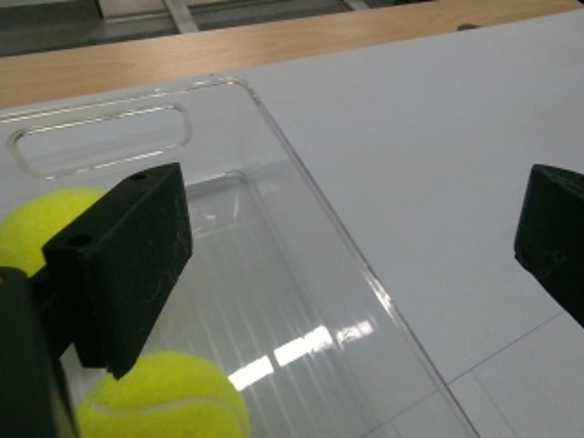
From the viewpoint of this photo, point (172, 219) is 0.09 meters away.
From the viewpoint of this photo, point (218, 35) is 0.43 meters away.
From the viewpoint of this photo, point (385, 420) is 0.20 meters away.
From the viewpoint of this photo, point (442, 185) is 0.30 meters away.
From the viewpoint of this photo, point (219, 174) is 0.28 meters away.
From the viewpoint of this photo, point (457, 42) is 0.43 meters away.
